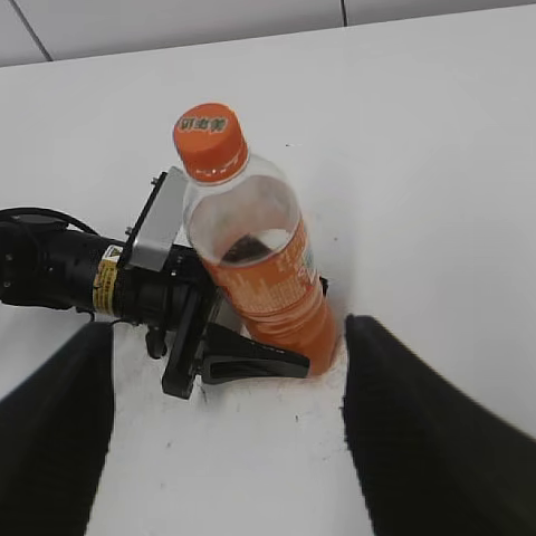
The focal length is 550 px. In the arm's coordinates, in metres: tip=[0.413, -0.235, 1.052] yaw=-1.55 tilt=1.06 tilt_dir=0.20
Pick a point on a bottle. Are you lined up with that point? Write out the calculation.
Bottle: pixel (266, 269)
Where the gripper would land, going straight down: (358, 532)
Offset right in the picture ~ -0.014 m
Offset up in the picture ~ 0.095 m
Picture right, in the arm's axes = (cos(yaw), sin(yaw)) = (cos(-1.55), sin(-1.55)) = (0.021, -1.000)
Picture up, in the arm's axes = (-sin(yaw), cos(yaw)) = (1.000, 0.021)
Move = offset right * picture right + offset up * picture up = -0.014 * (0.021, -1.000) + 0.095 * (1.000, 0.021) = (0.095, 0.016) m
Target = tip + move = (0.413, -0.235) + (0.095, 0.016) = (0.508, -0.219) m
Length of the move = sqrt(0.095**2 + 0.016**2) = 0.096 m
Lined up (within 0.02 m)? 0.096 >= 0.02, so no
